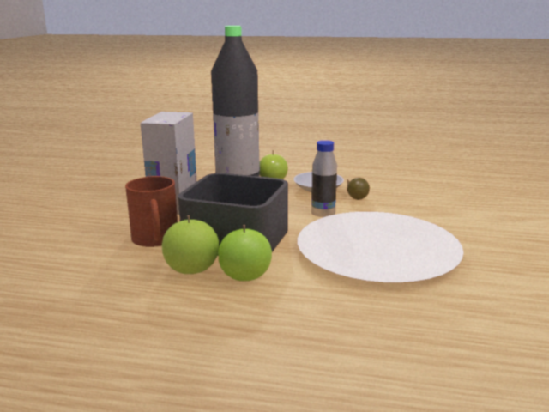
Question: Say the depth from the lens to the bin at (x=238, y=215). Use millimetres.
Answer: 767

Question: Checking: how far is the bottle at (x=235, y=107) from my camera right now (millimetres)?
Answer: 982

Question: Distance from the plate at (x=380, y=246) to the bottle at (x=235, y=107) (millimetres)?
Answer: 373

